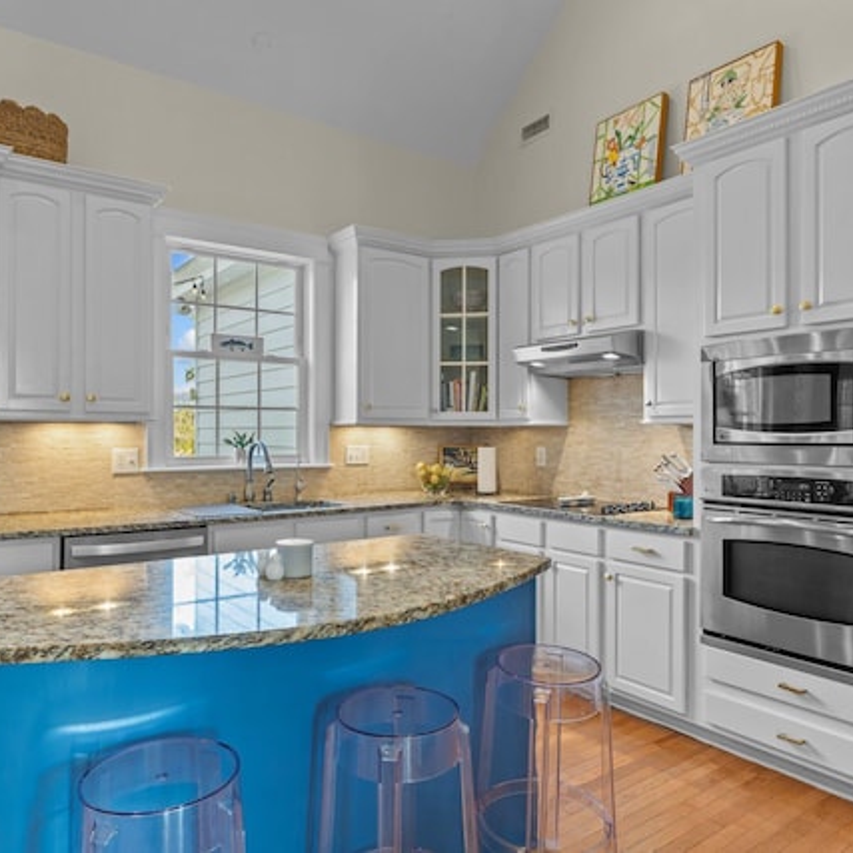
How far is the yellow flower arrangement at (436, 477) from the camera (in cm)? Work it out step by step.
Opposite edges: (414, 471), (454, 471)
Real size ≈ 25.7 cm
Size in pixels = 454 − 414 = 40 px
Focal length ≈ 710 px
Distance from the camera = focal length × real size / size in pixels = 710 × 25.7 / 40 = 456.2 cm
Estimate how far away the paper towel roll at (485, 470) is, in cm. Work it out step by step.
Opposite edges: (487, 446), (487, 495)
Real size ≈ 32.0 cm
Size in pixels = 495 − 446 = 49 px
Distance from the camera = focal length × real size / size in pixels = 710 × 32.0 / 49 = 463.7 cm
